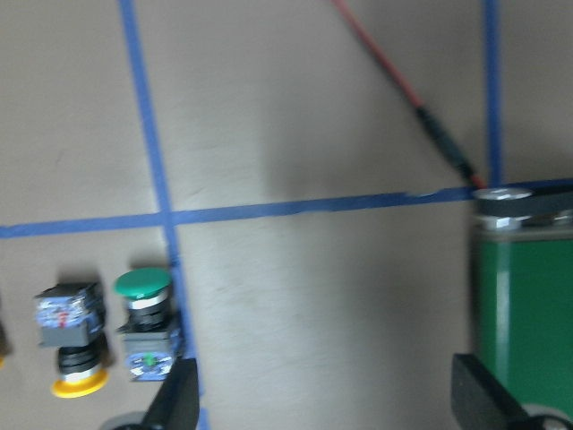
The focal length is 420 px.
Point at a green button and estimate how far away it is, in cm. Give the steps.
Location: (140, 284)
Opposite edges: (114, 288), (170, 278)
Apparent span = sqrt((170 - 114)^2 + (288 - 278)^2) = 57 px
Actual span ≈ 3.7 cm
Depth = focal length * actual span / apparent span = 420 * 3.7 / 57 = 27.3 cm
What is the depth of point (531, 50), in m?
0.259
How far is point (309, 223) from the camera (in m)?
0.285
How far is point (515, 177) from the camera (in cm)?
27.5
